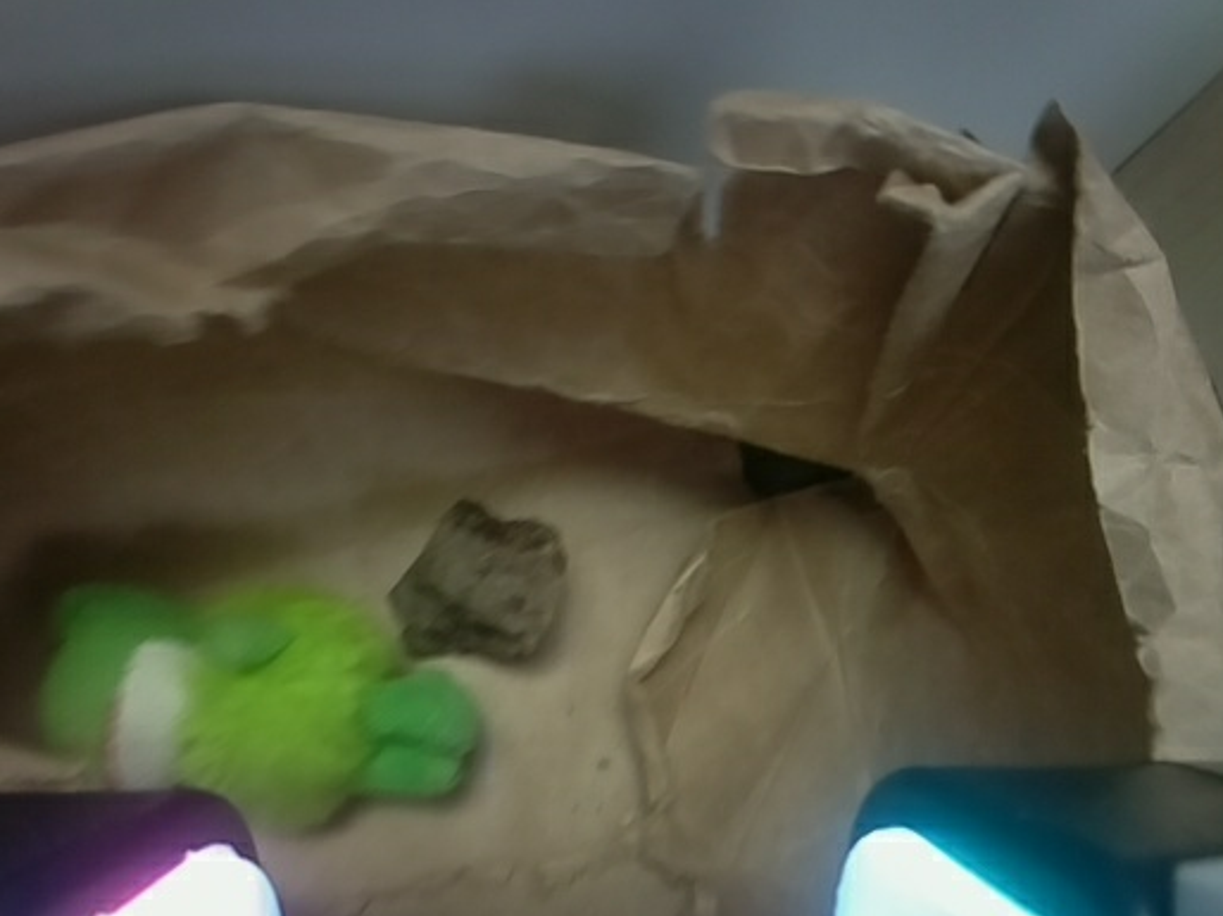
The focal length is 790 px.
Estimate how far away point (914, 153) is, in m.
0.078
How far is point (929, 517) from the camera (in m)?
0.139
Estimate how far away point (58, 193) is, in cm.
8.4
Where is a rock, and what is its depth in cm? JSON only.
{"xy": [477, 581], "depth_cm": 14.5}
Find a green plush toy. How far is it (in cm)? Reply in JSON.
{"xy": [277, 698], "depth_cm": 13.2}
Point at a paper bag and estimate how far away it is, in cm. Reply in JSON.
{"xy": [952, 557], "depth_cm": 14.3}
